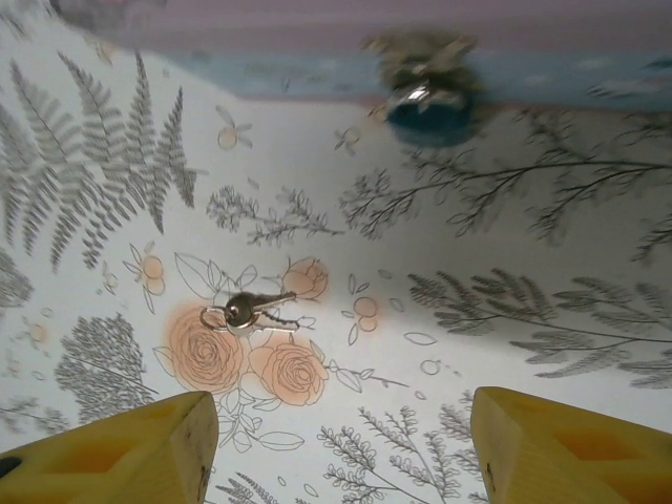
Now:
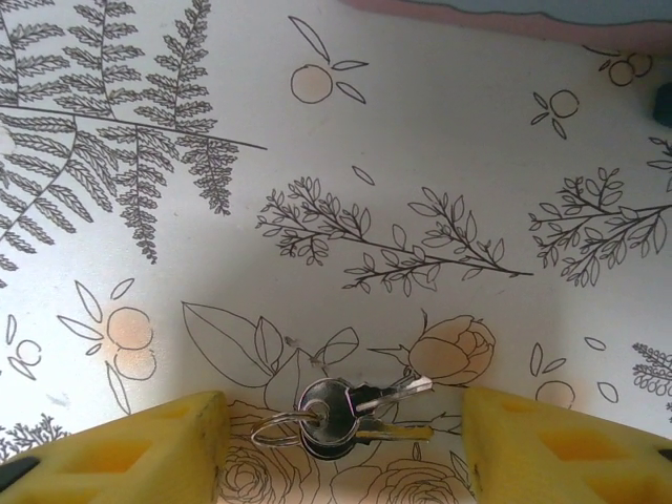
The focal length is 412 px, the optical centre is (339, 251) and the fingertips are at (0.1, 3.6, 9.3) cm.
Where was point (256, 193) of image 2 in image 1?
[205, 195]
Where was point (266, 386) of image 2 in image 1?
[214, 298]
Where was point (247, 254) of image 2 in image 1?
[202, 227]
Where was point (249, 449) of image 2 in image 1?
[207, 334]
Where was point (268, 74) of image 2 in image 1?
[208, 136]
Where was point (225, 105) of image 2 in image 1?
[190, 153]
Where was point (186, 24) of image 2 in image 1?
[172, 115]
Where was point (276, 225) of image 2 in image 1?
[215, 211]
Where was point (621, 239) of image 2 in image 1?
[392, 210]
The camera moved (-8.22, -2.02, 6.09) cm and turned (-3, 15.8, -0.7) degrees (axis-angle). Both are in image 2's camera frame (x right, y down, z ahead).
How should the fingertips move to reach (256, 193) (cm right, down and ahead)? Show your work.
Same point in image 1: (205, 195)
Lens distortion: small
Without the rotation = (205, 195) rotated by (3, -15.8, 0.7) degrees = (62, 160)
Shift in x = 62 - 256 = -194 px
Pixels from centre = 62 - 339 = -277 px
Depth = (focal length * move right - pixels from centre * move ahead) / shift = (412 * (-8.22) - (-277) * 6.09) / (-194) = (-3386.64 - (-1686.93)) / (-194) = -1699.71 / (-194) = 8.8 cm
Right of the camera = (x - centre x) * depth / focal length = (256 - 339) * 8.8 / 412 = -1.8 cm
Down from the camera = (y - centre y) * depth / focal length = (193 - 251) * 8.8 / 412 = -1.2 cm
Offset = (right, down, depth) - fingertips = (-1.8, -1.2, 8.8) - (0.1, 3.6, 9.3) = (-1.9, -4.8, -0.5) cm
Would the fingertips close on that exact spot? no
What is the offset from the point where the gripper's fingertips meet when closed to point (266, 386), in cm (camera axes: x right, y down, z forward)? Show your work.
Same point in image 1: (214, 298)
Lens distortion: small
Without the rotation = (214, 298) rotated by (3, -15.8, 0.7) degrees = (75, 279)
Shift in x = 75 - 266 = -191 px
Pixels from centre = 75 - 339 = -264 px
Depth = (focal length * move right - pixels from centre * move ahead) / shift = (412 * (-8.22) - (-264) * 6.09) / (-191) = (-3386.64 - (-1607.76)) / (-191) = -1778.88 / (-191) = 9.3 cm
Right of the camera = (x - centre x) * depth / focal length = (266 - 339) * 9.3 / 412 = -1.6 cm
Down from the camera = (y - centre y) * depth / focal length = (386 - 251) * 9.3 / 412 = 3.0 cm
Offset = (right, down, depth) - fingertips = (-1.6, 3.0, 9.3) - (0.1, 3.6, 9.3) = (-1.7, -0.6, 0.0) cm
Would the fingertips close on that exact spot? yes
